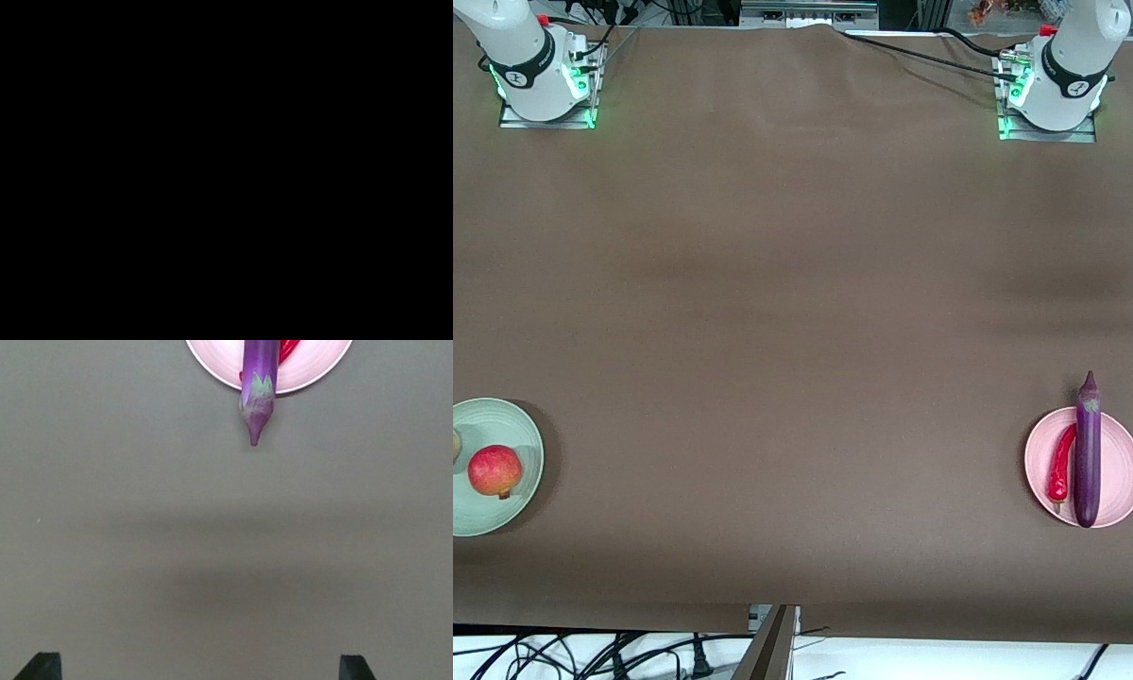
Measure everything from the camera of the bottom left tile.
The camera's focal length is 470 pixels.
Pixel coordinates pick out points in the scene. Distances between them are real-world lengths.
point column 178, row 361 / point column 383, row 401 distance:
0.237 metres
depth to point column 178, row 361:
0.530 metres
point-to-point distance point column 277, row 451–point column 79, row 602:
0.309 metres
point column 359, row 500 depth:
0.548 metres
